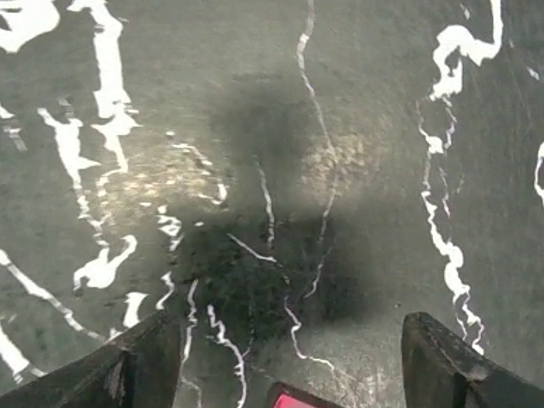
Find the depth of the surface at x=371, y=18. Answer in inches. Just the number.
8
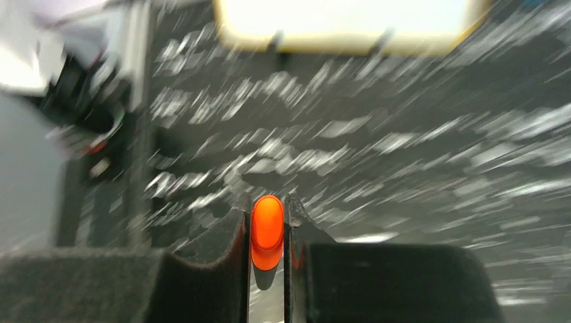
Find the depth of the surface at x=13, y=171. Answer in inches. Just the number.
19
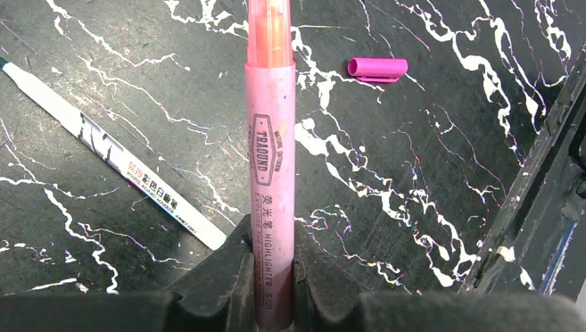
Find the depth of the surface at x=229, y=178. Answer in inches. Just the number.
8
